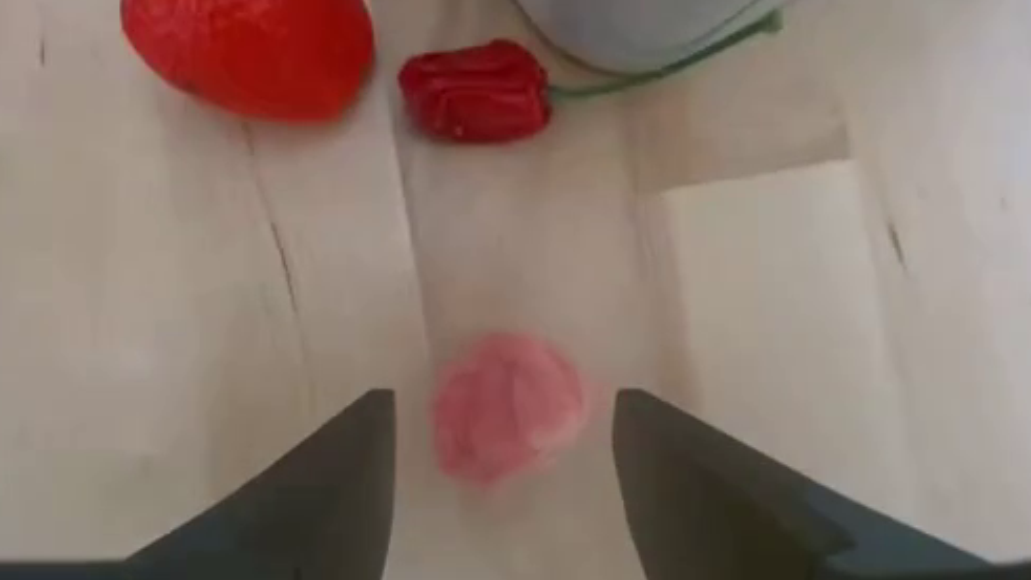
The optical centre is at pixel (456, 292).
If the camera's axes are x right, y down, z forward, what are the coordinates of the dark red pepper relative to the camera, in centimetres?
(0.4, -3.8, 12.7)
